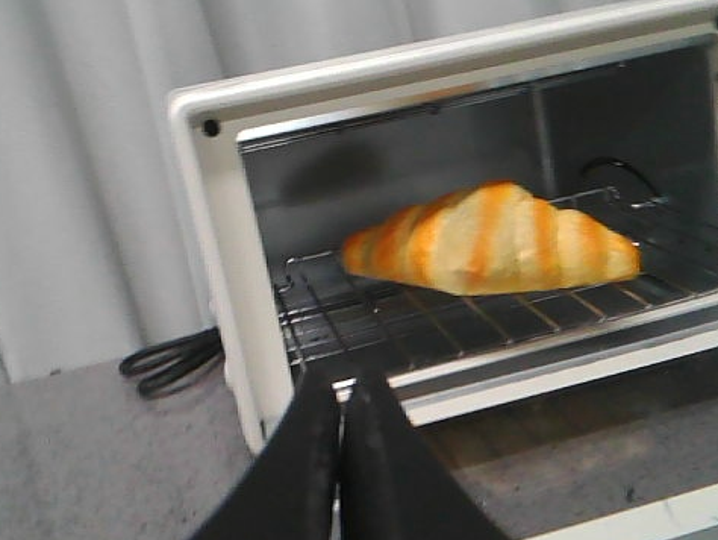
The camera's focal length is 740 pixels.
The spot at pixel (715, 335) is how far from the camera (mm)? 395mm
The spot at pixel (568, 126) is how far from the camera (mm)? 554mm
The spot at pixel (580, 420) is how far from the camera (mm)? 404mm
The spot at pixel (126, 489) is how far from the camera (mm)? 438mm
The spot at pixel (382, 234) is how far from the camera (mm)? 414mm
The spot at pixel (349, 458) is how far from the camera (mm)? 90mm
